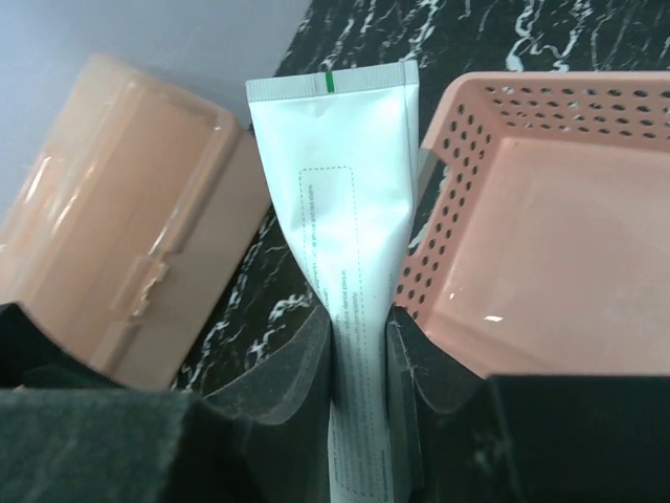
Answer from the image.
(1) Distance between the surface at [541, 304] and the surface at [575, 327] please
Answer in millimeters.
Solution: About 29 mm.
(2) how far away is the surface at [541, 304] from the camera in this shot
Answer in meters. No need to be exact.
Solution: About 0.33 m.
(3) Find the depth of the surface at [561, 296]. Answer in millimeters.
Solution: About 320 mm.
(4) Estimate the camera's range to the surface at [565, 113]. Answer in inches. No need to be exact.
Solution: About 12 in.
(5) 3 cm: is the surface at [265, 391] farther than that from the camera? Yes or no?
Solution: Yes.
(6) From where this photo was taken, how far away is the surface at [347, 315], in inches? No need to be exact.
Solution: About 5 in.
